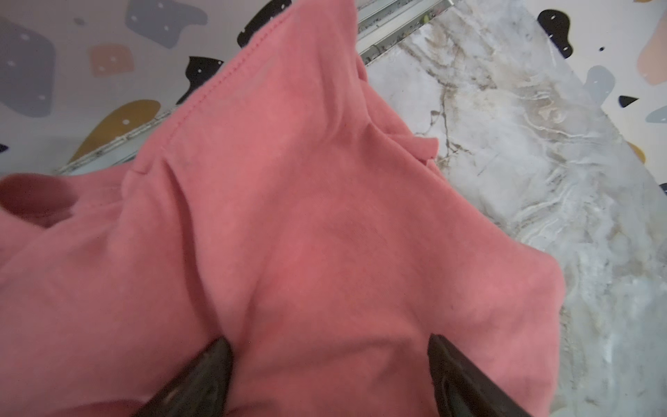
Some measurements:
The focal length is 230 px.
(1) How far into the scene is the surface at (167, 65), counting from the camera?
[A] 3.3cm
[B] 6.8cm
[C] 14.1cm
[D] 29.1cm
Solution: [C]
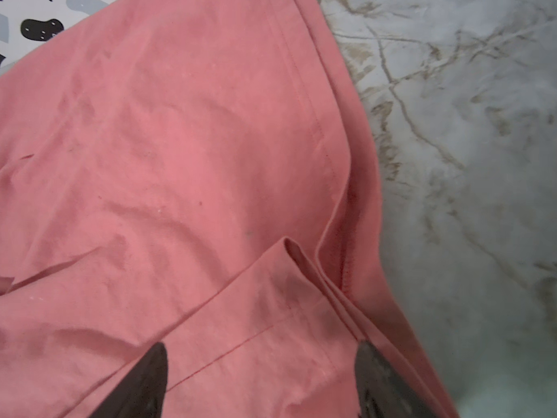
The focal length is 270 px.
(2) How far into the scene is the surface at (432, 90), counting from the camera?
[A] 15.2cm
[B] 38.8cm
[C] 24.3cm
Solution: [A]
